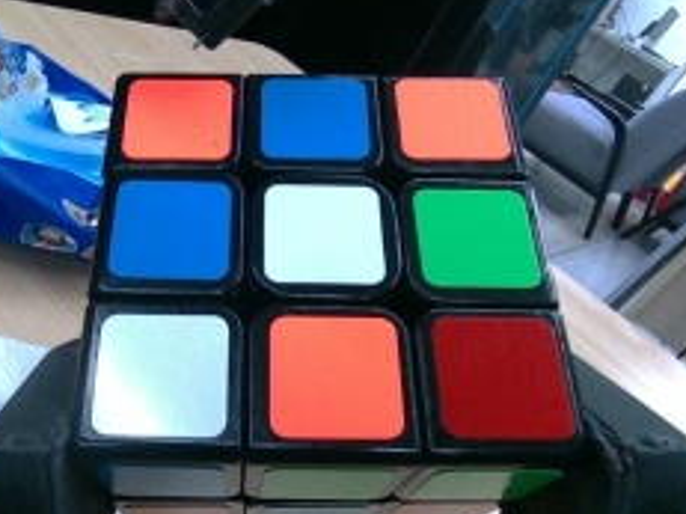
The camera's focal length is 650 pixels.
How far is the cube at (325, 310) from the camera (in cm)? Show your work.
Actual span ≈ 5.6 cm
Edge pixels: (90, 310), (556, 310)
Span in the image = 556 - 90 = 466 px
Depth = focal length × actual span / span in the image = 650 × 5.6 / 466 = 7.8 cm
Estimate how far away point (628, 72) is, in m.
3.766
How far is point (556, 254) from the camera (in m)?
2.643
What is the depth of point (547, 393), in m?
0.073
